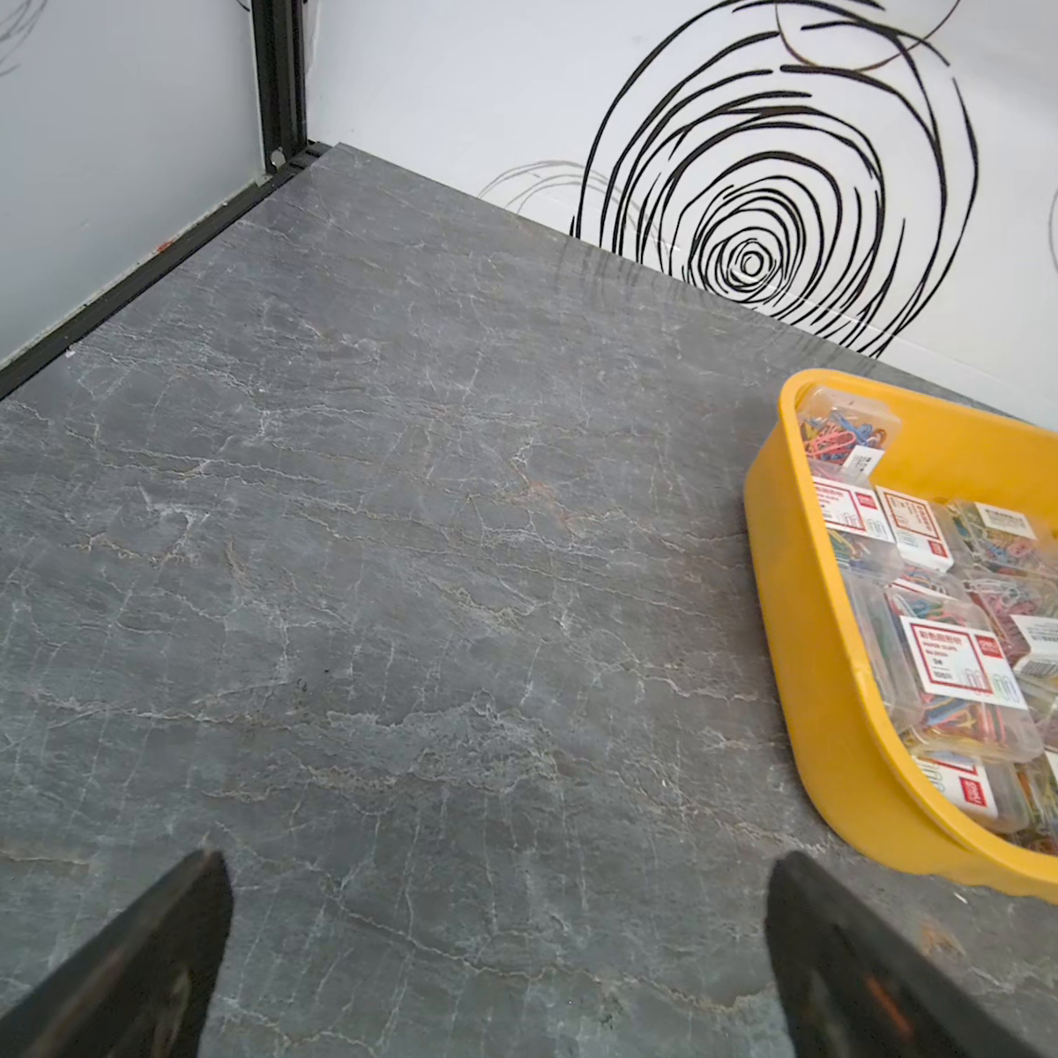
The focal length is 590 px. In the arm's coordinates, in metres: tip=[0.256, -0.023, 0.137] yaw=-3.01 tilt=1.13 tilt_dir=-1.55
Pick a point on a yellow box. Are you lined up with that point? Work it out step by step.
Yellow box: pixel (994, 450)
Where the gripper would land if it went straight down: (403, 947)
Gap right in the picture ≈ 0.329 m
Gap up in the picture ≈ 0.240 m
Picture right, in the arm's axes = (cos(yaw), sin(yaw)) = (cos(-3.01), sin(-3.01)) = (-0.991, -0.131)
Picture up, in the arm's axes = (-sin(yaw), cos(yaw)) = (0.131, -0.991)
Move = gap right * picture right + gap up * picture up = 0.329 * (-0.991, -0.131) + 0.240 * (0.131, -0.991) = (-0.295, -0.281) m
Goal = tip + move = (0.256, -0.023) + (-0.295, -0.281) = (-0.039, -0.304) m
Distance to move = sqrt((-0.295)^2 + (-0.281)^2) = 0.407 m
Lined up (within 0.02 m)? 0.407 >= 0.02, so no
